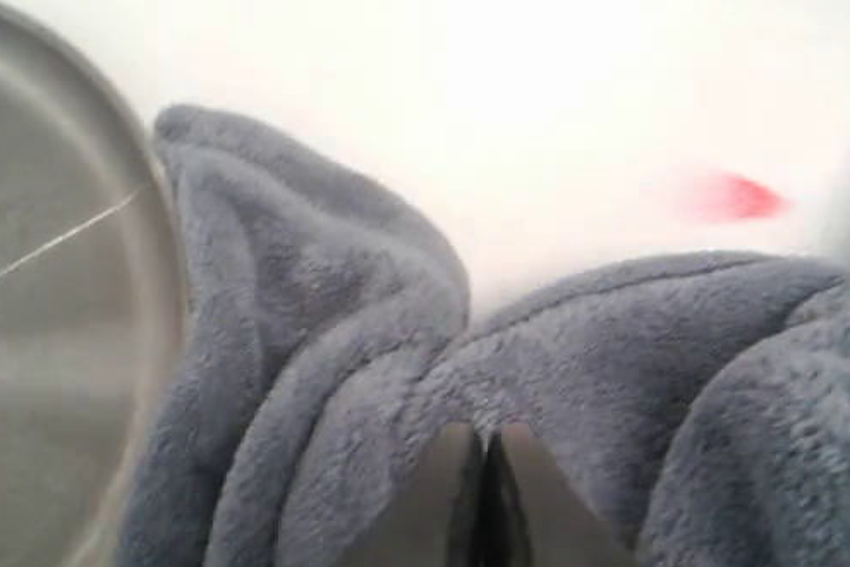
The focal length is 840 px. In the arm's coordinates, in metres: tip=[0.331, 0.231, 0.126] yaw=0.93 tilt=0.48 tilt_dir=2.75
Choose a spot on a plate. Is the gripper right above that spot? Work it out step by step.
Plate: pixel (11, 347)
Spot straight below the gripper: (525, 450)
Error right in the image ~ -0.169 m
Error up in the image ~ 0.029 m
Image right, in the arm's axes = (cos(yaw), sin(yaw)) = (cos(0.93), sin(0.93)) = (0.598, 0.802)
Image up, in the arm's axes = (-sin(yaw), cos(yaw)) = (-0.802, 0.598)
Move = error right * image right + error up * image up = -0.169 * (0.598, 0.802) + 0.029 * (-0.802, 0.598) = (-0.124, -0.118) m
New position = tip + move = (0.331, 0.231) + (-0.124, -0.118) = (0.207, 0.113) m
Length of the move = sqrt((-0.124)**2 + (-0.118)**2) = 0.171 m
Lined up (within 0.02 m)? 0.171 >= 0.02, so no
